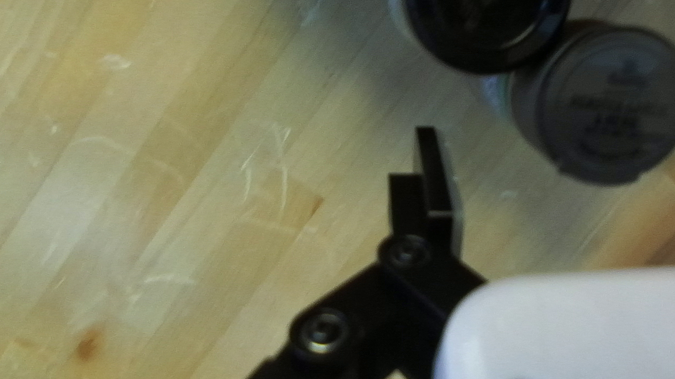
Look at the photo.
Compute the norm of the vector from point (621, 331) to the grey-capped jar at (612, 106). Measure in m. about 0.083 m
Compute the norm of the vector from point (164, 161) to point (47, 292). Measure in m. about 0.093 m
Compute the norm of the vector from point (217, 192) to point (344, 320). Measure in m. about 0.180 m
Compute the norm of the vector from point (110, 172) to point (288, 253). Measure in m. about 0.093 m
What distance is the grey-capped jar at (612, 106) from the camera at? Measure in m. about 0.143 m
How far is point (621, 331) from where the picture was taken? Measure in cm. about 8.0 cm
